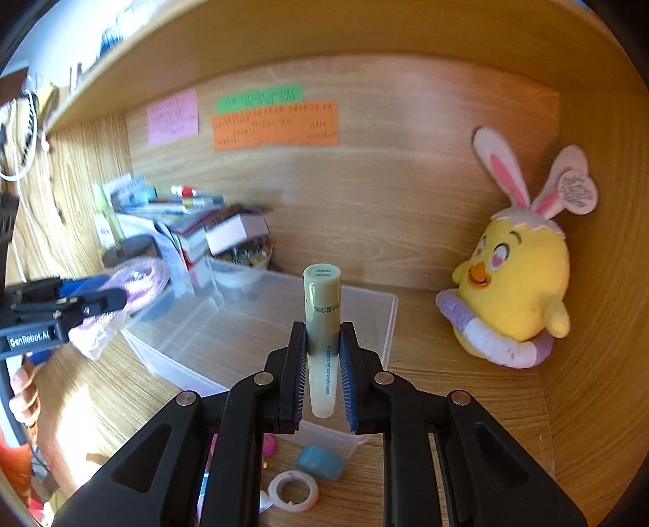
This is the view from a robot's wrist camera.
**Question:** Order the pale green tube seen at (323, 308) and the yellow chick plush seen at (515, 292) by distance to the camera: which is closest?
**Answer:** The pale green tube.

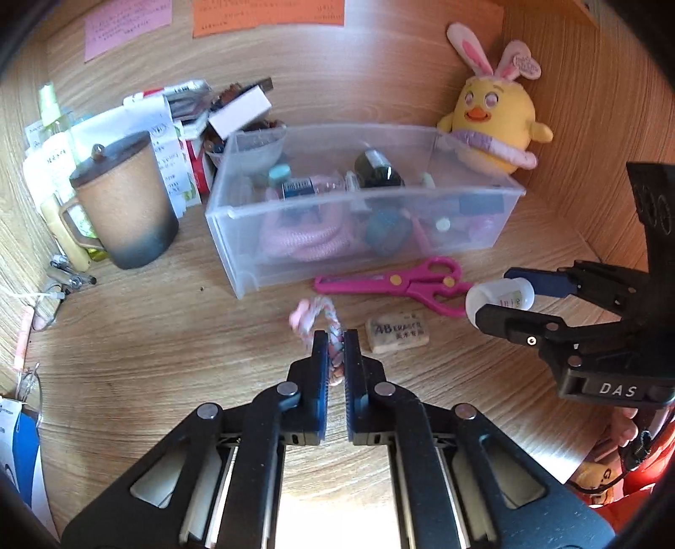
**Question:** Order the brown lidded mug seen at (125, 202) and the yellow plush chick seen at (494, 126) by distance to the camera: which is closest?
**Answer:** The brown lidded mug.

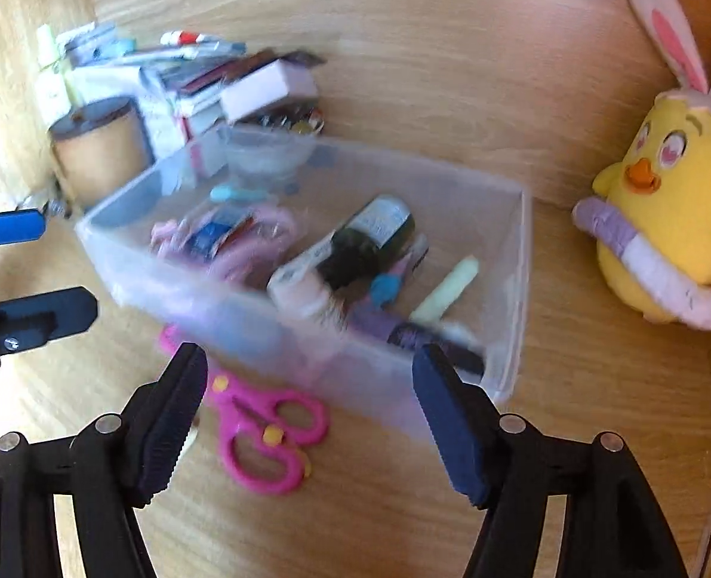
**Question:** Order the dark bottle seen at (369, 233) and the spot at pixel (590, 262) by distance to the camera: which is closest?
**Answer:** The dark bottle seen at (369, 233).

